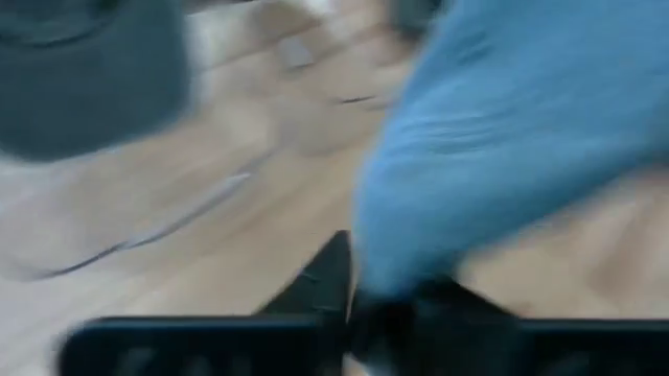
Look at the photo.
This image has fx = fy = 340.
**Estimate the distance between the camera and the hat located at <502, 136>.
1. 12.8 cm
2. 4.7 cm
3. 7.7 cm
4. 2.8 cm**
3

**How far into the scene is the spot at pixel <22, 338>, counting from the camera?
1. 23.6 cm
2. 16.6 cm**
1

**What's the depth to the spot at pixel <454, 355>?
1. 10.2 cm
2. 5.1 cm
3. 2.5 cm**
2

